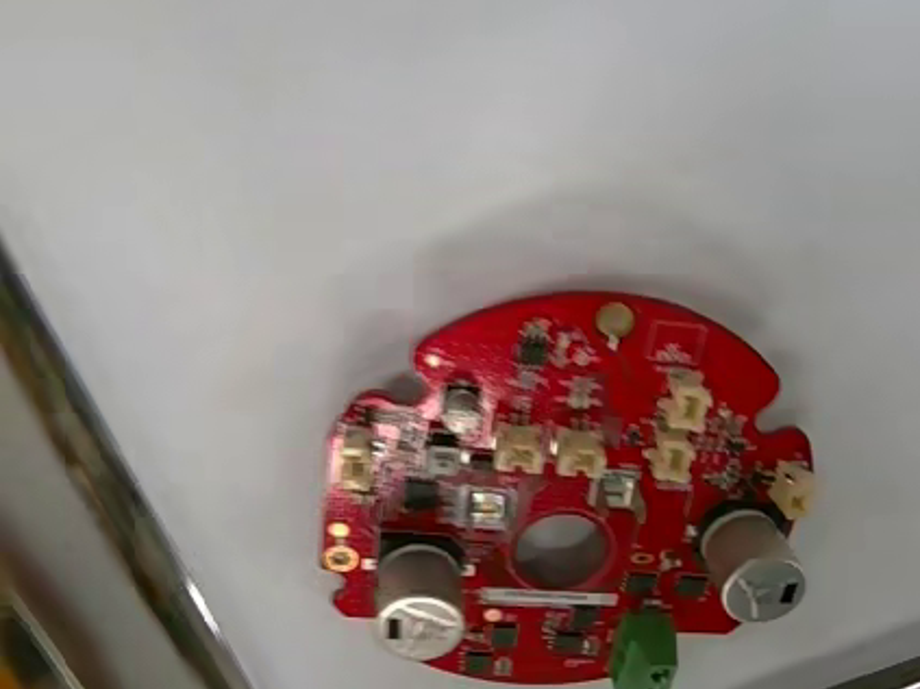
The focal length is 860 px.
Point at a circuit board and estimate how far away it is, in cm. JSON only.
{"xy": [627, 435], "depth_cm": 15.4}
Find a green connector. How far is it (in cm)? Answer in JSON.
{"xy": [642, 666], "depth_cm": 16.8}
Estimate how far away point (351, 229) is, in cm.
14.8
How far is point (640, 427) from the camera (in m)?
0.15
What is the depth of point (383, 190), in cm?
14.7
